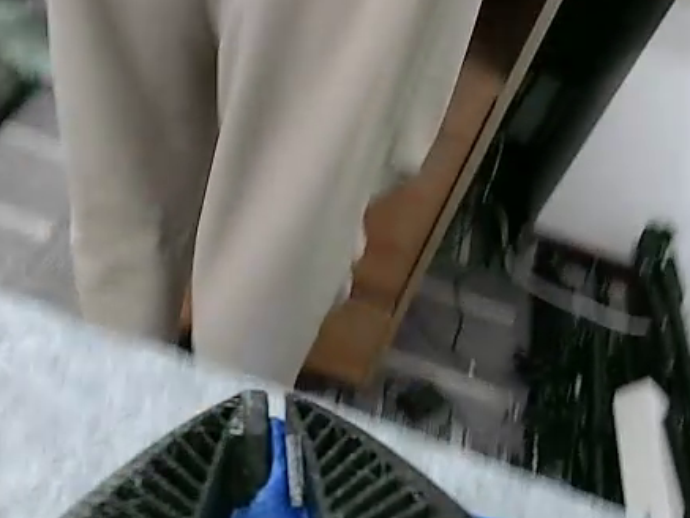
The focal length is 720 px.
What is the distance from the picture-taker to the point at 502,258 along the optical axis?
5.361 ft

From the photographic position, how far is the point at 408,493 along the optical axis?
0.099 metres

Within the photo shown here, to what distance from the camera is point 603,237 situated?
1.581 metres

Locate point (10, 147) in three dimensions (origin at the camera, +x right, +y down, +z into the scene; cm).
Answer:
(-72.9, -24.3, 153.9)

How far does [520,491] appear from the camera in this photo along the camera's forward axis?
1.022 feet

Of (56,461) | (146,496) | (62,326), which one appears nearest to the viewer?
(146,496)

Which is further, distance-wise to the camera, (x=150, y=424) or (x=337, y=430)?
(x=150, y=424)

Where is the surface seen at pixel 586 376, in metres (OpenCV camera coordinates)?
(0.425, 0.208, 1.289)

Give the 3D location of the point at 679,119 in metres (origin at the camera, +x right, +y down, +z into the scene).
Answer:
(0.618, -0.257, 1.391)

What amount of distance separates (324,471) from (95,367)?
0.231 m

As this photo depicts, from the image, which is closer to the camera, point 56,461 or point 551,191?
point 56,461

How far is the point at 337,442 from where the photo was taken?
0.115m

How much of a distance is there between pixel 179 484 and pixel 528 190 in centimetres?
161.4

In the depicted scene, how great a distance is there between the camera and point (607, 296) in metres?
1.479

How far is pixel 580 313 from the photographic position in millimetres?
1440

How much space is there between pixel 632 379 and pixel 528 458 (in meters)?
0.238

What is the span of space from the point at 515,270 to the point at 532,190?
0.629 feet

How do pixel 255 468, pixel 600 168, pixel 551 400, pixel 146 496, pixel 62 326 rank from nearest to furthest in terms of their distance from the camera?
1. pixel 146 496
2. pixel 255 468
3. pixel 62 326
4. pixel 551 400
5. pixel 600 168

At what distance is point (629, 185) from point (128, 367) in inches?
54.33

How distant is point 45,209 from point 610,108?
113.6 centimetres

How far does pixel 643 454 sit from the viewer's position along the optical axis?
1.070m

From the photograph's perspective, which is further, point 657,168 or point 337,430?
point 657,168

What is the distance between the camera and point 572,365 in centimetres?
131.9
